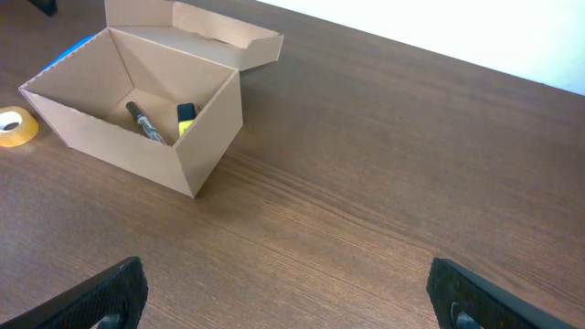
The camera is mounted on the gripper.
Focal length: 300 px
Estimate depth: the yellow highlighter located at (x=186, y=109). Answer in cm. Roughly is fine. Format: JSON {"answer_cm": 42}
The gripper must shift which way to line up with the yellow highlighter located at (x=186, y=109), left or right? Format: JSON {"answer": "left"}
